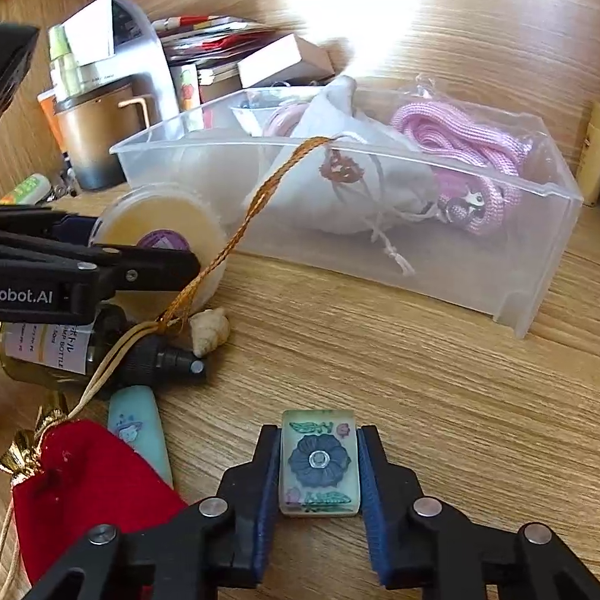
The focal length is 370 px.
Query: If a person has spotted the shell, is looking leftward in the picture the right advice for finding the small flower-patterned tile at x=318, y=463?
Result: No.
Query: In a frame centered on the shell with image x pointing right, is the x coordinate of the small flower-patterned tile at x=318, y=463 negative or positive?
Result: Positive.
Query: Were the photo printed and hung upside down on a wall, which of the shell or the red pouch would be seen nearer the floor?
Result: The shell.
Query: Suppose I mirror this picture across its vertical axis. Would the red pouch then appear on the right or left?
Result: Right.
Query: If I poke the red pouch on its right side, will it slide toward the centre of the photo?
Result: No.
